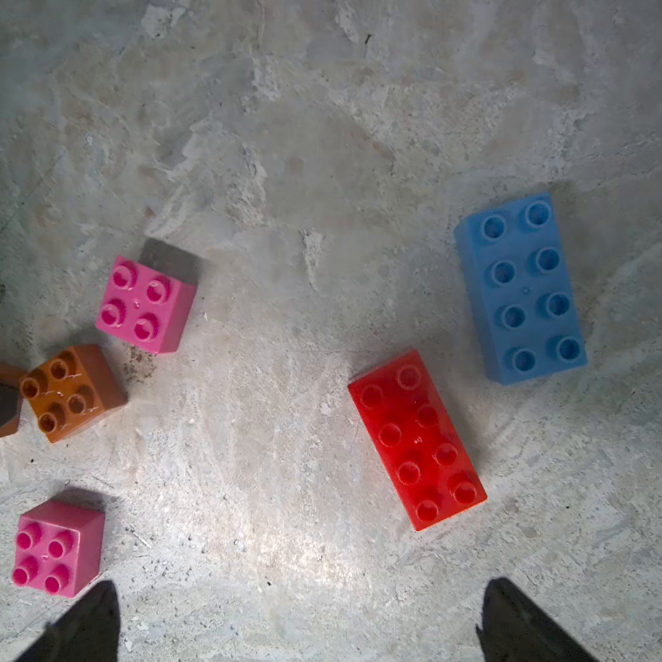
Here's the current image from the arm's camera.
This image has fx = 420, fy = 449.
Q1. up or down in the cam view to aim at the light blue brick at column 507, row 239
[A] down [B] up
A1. [B] up

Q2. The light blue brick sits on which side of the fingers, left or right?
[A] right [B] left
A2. [A] right

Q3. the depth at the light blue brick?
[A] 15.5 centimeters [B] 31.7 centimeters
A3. [A] 15.5 centimeters

